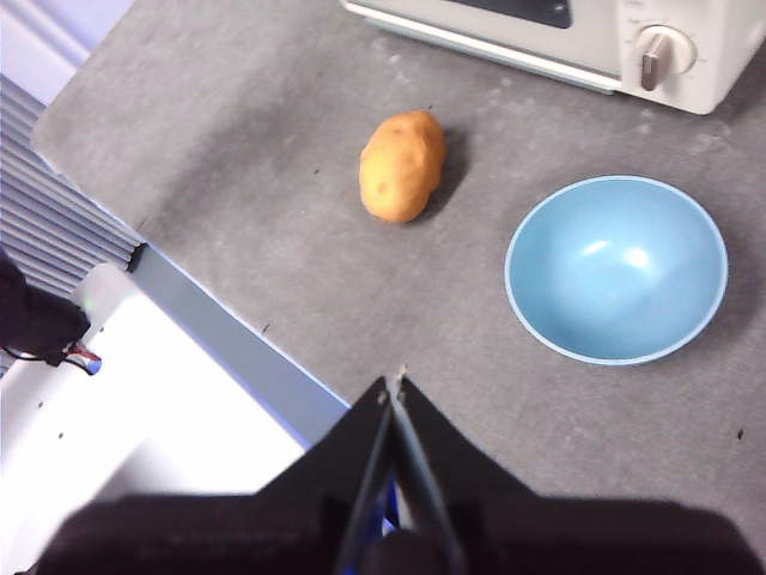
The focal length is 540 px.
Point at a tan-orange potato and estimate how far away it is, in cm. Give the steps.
Position in the image: (401, 164)
Edges: (402, 113), (402, 222)
Size in the image = 222 − 113 = 109 px
Real size ≈ 8.8 cm
Distance = focal length × real size ÷ size in the image = 540 × 8.8 ÷ 109 = 43.6 cm
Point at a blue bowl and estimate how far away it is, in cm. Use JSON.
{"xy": [616, 266], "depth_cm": 37.1}
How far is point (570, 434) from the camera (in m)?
0.35
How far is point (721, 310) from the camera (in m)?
0.34
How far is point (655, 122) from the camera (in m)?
0.41
